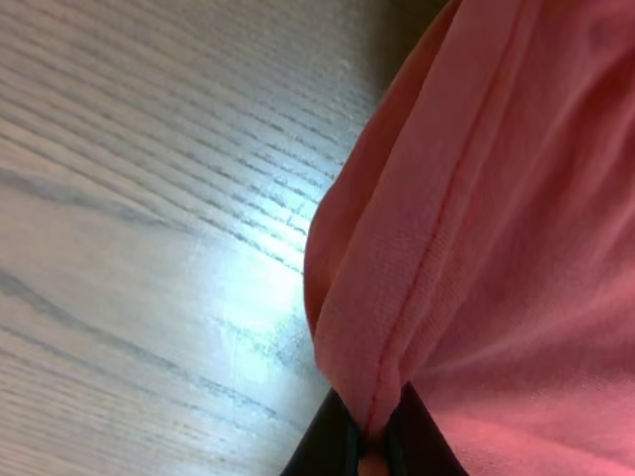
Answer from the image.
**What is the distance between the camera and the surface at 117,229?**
It's 8.0 in away.

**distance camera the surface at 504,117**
The camera is 5.7 in from the surface at 504,117.

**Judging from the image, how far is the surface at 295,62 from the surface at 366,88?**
It comes to 1.0 in.

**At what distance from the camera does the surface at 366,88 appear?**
I'd estimate 6.6 in.

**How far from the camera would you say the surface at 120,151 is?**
Maybe 7.4 in.

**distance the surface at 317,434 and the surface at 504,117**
Roughly 4.7 in in a straight line.

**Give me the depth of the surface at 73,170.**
7.7 in.

